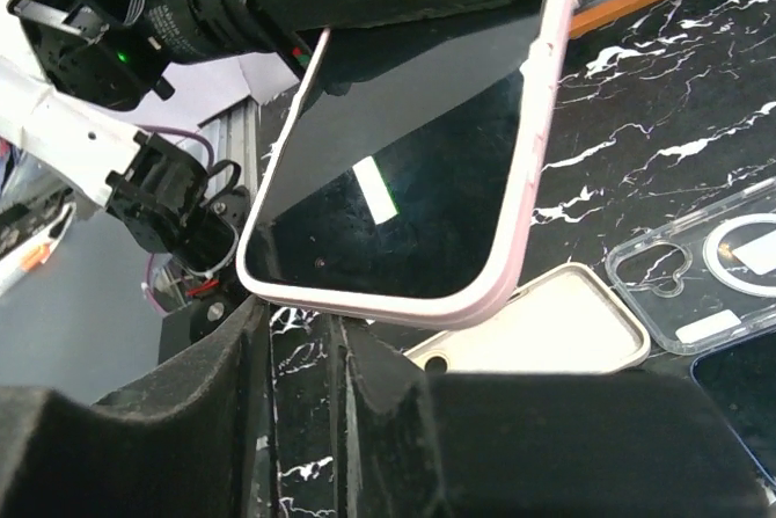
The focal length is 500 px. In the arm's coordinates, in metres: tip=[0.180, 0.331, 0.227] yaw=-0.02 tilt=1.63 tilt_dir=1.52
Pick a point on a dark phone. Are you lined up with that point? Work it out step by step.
Dark phone: at (752, 376)
Going straight down, the gripper lands at: (485, 497)
Gap right in the picture ≈ 0.144 m
Gap up in the picture ≈ 0.031 m
Picture right, in the arm's axes = (cos(yaw), sin(yaw)) = (cos(-0.02), sin(-0.02)) = (1.000, -0.020)
Picture up, in the arm's axes = (-sin(yaw), cos(yaw)) = (0.020, 1.000)
Move = gap right × picture right + gap up × picture up = 0.144 × (1.000, -0.020) + 0.031 × (0.020, 1.000) = (0.145, 0.028) m
Target = tip + move = (0.180, 0.331) + (0.145, 0.028) = (0.325, 0.359) m
Length of the move = √(0.145² + 0.028²) = 0.148 m
Lined up (within 0.02 m)? 0.148 ≥ 0.02, so no
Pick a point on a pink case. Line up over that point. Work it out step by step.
Pink case: at (455, 312)
Going straight down, the gripper lands at: (485, 497)
Gap right in the picture ≈ 0.050 m, ignoring height (the point only appears left of the landing spot because of the viewpoint)
Gap up in the picture ≈ -0.032 m, ignoring height (the point only appears above the landing spot because of the viewpoint)
Picture right, in the arm's axes = (cos(yaw), sin(yaw)) = (cos(-0.02), sin(-0.02)) = (1.000, -0.020)
Picture up, in the arm's axes = (-sin(yaw), cos(yaw)) = (0.020, 1.000)
Move = gap right × picture right + gap up × picture up = 0.050 × (1.000, -0.020) + (-0.032) × (0.020, 1.000) = (0.049, -0.033) m
Target = tip + move = (0.180, 0.331) + (0.049, -0.033) = (0.229, 0.298) m
Length of the move = √(0.049² + (-0.033)²) = 0.059 m
Already lined up (within 0.02 m)? 0.059 ≥ 0.02, so no
